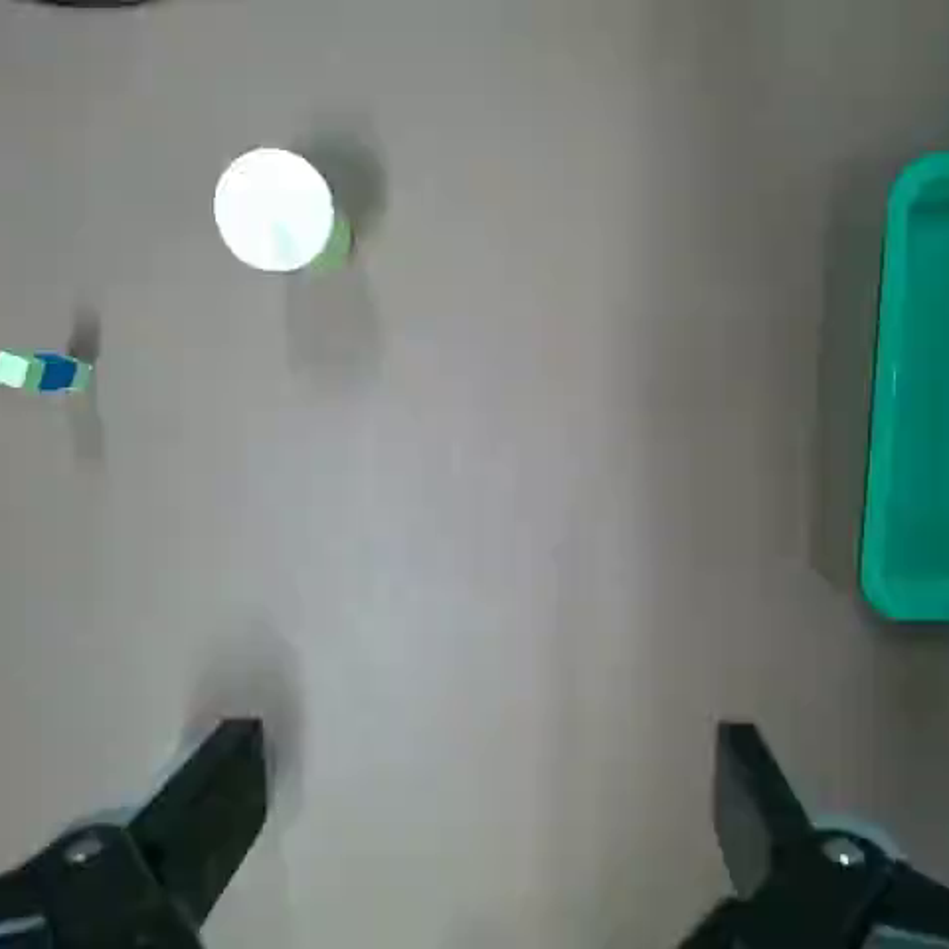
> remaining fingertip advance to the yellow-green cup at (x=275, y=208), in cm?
34.9 centimetres more.
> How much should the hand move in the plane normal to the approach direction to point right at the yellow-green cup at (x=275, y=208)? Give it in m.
It's 0.161 metres left and 0.182 metres up in the gripper's frame.
